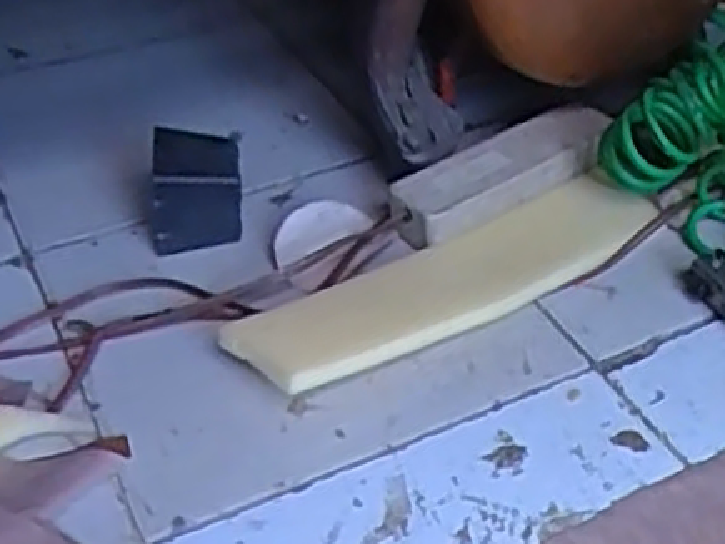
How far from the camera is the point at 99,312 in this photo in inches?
29.44

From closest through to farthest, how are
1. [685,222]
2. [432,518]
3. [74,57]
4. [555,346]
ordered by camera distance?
1. [432,518]
2. [555,346]
3. [685,222]
4. [74,57]

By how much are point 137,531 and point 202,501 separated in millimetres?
38

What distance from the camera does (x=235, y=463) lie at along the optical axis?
0.64 metres

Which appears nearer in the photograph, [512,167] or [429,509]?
[429,509]

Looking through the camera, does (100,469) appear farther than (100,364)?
No

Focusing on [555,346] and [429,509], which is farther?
[555,346]

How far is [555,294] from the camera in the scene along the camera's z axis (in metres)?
0.73

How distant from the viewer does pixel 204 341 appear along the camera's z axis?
717mm

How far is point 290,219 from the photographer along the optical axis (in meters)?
0.79

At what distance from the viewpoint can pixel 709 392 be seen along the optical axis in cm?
65.3

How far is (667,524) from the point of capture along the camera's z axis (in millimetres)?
585

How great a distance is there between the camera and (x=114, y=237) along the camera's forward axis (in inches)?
31.77

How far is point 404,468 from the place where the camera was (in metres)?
0.63

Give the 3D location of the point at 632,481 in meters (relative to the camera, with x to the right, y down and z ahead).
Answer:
(0.157, 0.122, 0.611)

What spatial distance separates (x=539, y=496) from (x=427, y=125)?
30.2cm

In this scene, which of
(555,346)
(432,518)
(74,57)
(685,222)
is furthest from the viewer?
(74,57)

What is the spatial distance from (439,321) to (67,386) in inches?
9.36

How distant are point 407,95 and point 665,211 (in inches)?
8.26

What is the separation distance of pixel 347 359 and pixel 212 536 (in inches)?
5.35

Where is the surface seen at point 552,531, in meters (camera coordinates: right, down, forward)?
(0.105, 0.144, 0.585)

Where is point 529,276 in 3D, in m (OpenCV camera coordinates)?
(0.115, 0.003, 0.727)

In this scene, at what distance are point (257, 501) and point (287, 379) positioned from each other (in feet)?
0.24
